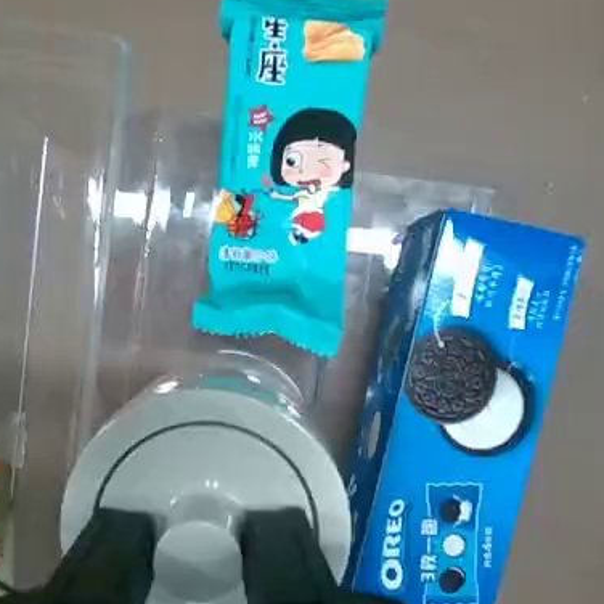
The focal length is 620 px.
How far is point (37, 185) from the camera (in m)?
0.33
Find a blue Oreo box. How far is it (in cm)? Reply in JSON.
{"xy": [482, 286], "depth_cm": 25.3}
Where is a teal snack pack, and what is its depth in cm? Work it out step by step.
Location: (301, 45)
Edge pixels: (223, 159), (352, 176)
Apparent span = sqrt((352 - 223)**2 + (176 - 159)**2) = 130 px
Physical span ~ 4.3 cm
Depth = focal length * physical span / apparent span = 620 * 4.3 / 130 = 20.5 cm
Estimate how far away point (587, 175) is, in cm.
33.4
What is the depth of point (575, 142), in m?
0.33
